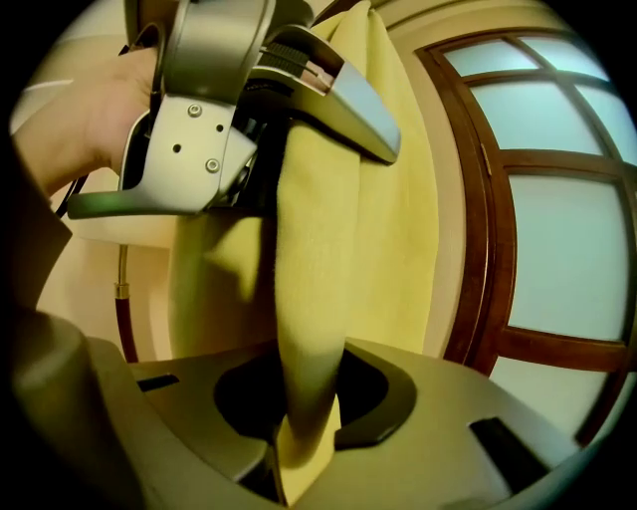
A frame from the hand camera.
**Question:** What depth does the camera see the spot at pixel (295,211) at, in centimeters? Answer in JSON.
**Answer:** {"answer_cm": 7.8}

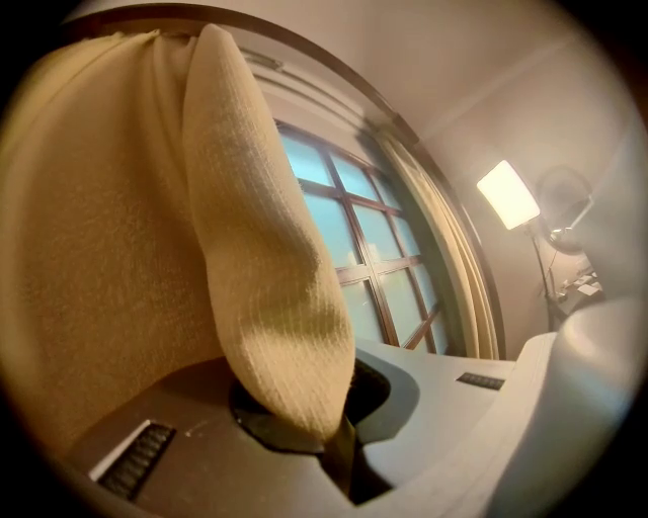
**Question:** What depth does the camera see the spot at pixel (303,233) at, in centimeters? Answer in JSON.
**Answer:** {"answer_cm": 6.9}

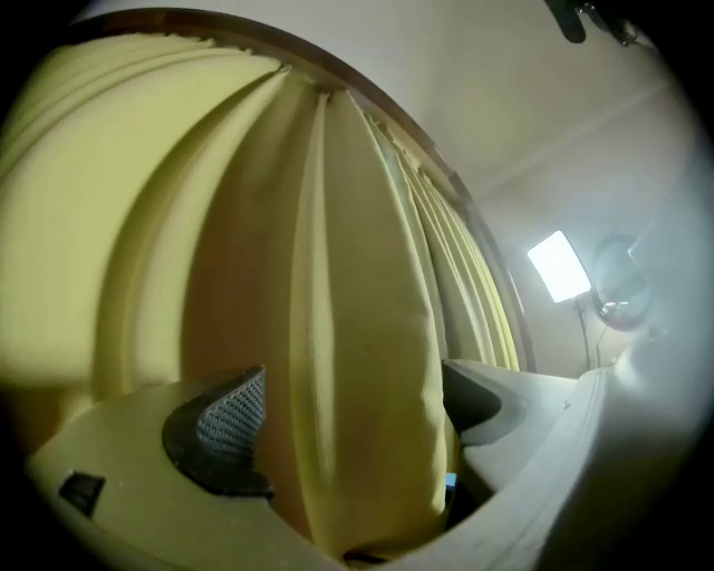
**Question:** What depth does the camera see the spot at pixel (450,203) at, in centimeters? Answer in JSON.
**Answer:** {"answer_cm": 96.0}

